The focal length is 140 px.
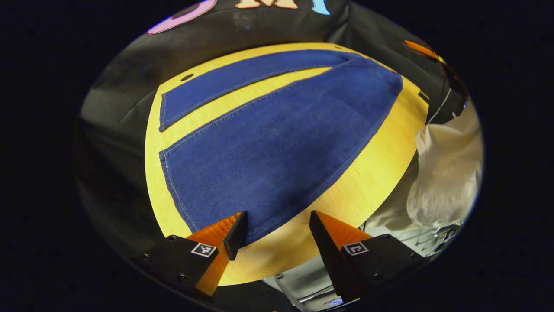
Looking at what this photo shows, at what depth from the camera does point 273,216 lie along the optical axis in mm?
139

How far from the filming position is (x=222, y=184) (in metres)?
0.16

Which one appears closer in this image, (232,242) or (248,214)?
(232,242)

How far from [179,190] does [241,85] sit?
0.26 m

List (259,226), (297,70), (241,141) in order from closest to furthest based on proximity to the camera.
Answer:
(259,226), (241,141), (297,70)

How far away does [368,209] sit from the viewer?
0.453 feet

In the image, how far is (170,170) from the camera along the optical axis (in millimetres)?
165

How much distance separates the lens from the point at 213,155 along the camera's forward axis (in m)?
0.17

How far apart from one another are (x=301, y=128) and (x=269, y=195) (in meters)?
0.11

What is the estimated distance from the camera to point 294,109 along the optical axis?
20.9 cm

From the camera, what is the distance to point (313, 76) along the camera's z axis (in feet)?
0.86

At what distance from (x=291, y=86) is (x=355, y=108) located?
0.13 meters

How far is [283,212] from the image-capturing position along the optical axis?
0.463 feet

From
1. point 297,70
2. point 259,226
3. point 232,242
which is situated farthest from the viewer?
point 297,70

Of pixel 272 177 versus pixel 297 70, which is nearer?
pixel 272 177

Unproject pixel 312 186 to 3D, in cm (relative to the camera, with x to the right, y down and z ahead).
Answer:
(4.1, 3.6, 15.4)

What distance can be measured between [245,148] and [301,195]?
3.86 inches

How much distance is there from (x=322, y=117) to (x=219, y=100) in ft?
0.65

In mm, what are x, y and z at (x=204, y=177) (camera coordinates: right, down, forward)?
(-94, 26, 160)

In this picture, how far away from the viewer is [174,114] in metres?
0.23

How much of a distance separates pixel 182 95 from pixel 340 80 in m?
0.40

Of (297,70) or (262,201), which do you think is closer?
(262,201)

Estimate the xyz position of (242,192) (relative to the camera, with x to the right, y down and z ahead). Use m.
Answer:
(-0.040, 0.044, 0.151)
